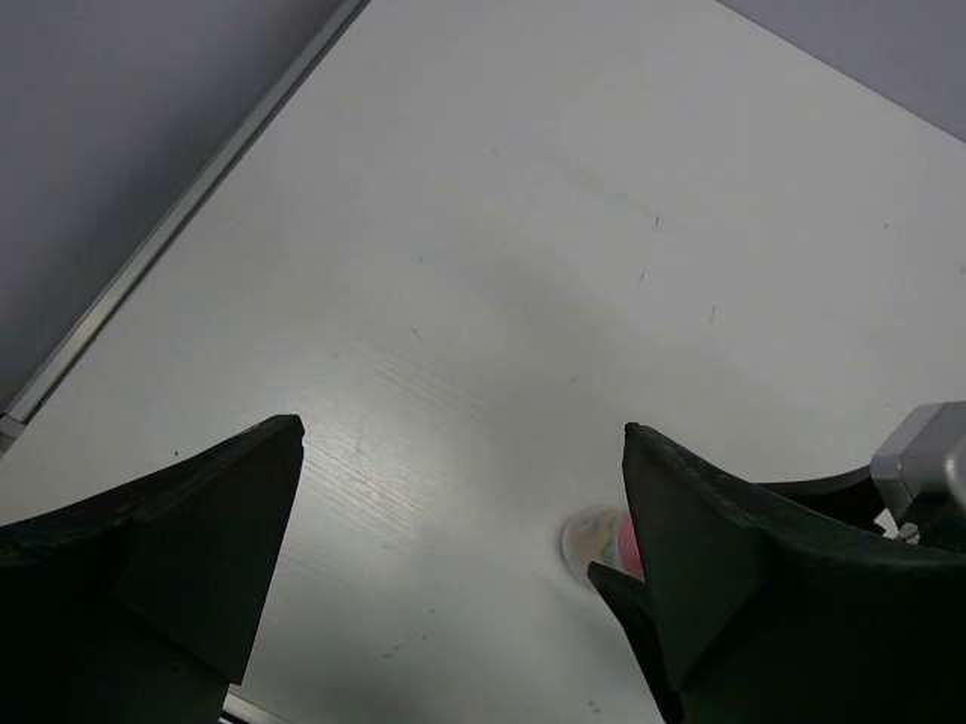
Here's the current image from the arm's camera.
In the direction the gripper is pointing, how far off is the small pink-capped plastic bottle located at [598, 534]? Approx. 2.2 inches.
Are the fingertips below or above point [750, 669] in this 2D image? In the 2D image, the fingertips are above point [750, 669].
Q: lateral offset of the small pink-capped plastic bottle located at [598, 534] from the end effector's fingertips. I'd say 2.8 inches to the right.
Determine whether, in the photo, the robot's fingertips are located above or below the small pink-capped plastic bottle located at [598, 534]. The robot's fingertips appear above the small pink-capped plastic bottle located at [598, 534] in the photo.
